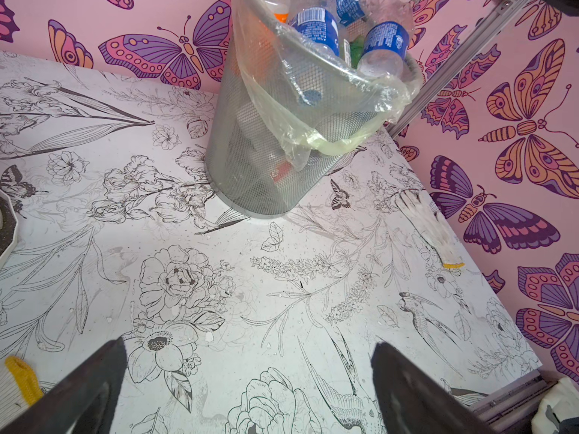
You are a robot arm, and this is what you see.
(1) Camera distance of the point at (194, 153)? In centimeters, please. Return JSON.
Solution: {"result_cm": 48.6}
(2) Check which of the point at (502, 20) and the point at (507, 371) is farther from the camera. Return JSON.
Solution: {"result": "point at (502, 20)"}
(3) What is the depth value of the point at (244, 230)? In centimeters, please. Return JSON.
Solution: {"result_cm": 45.1}
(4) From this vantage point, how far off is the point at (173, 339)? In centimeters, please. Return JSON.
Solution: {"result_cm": 31.5}
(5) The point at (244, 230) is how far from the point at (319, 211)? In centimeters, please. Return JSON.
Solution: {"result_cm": 18.9}
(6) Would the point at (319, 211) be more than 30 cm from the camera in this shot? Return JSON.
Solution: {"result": true}
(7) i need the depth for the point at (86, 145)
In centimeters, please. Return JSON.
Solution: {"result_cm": 38.3}
